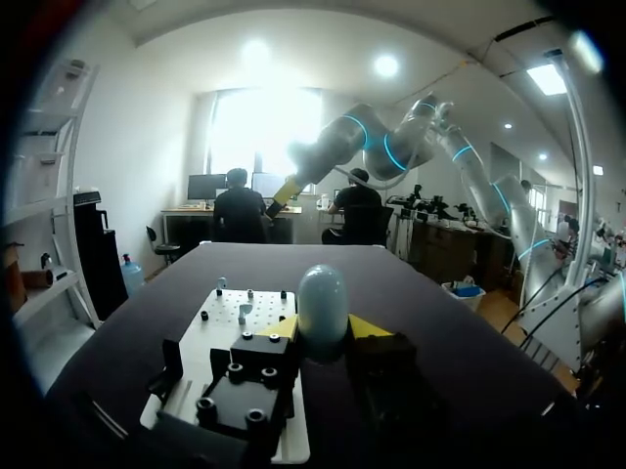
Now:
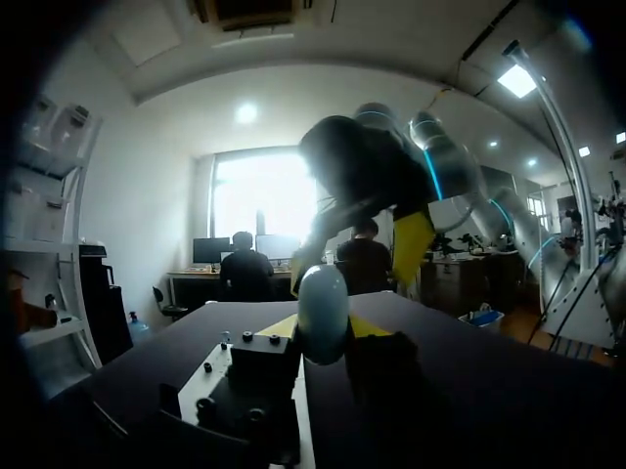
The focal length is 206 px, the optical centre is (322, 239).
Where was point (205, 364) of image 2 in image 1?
[202, 313]
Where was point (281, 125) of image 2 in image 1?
[290, 66]
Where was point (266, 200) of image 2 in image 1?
[266, 139]
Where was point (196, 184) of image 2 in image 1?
[195, 120]
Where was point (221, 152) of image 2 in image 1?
[224, 89]
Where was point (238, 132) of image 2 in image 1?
[244, 71]
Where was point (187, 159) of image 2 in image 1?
[187, 96]
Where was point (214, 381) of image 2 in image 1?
[211, 331]
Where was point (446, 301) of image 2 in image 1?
[432, 265]
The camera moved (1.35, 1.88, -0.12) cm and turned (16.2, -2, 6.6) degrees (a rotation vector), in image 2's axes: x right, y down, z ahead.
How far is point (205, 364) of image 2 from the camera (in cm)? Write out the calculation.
In image 1: (202, 313)
Lens distortion: too large to triangulate
Depth ≈ 22.0 cm
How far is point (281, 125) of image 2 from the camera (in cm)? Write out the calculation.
In image 1: (290, 66)
Lens distortion: too large to triangulate
Depth ≈ 230.1 cm
